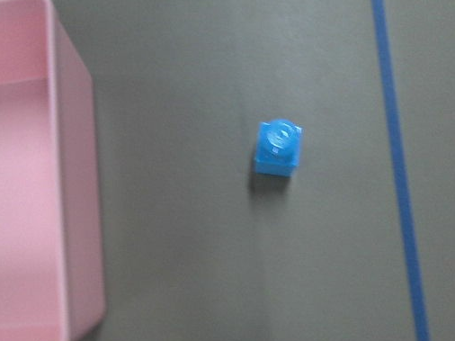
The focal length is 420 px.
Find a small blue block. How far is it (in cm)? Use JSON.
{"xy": [277, 157], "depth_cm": 30.7}
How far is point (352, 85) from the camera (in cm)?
35.2
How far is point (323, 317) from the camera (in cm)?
32.8
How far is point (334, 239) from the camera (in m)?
0.336
